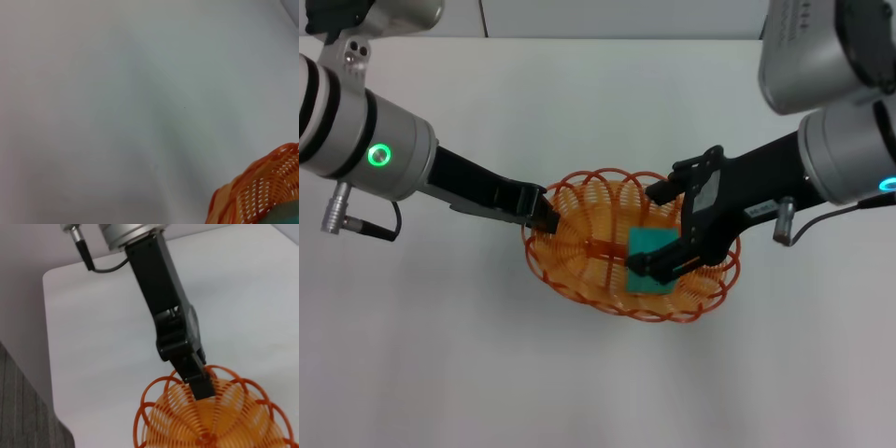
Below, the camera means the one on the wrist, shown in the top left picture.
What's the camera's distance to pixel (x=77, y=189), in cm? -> about 29.4cm
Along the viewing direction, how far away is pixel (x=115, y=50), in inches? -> about 14.0in
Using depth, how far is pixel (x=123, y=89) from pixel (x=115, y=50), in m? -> about 0.052m
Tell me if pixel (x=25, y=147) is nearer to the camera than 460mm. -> yes
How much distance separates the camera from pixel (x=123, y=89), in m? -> about 0.346m
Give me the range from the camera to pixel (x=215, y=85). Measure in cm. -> about 40.3cm
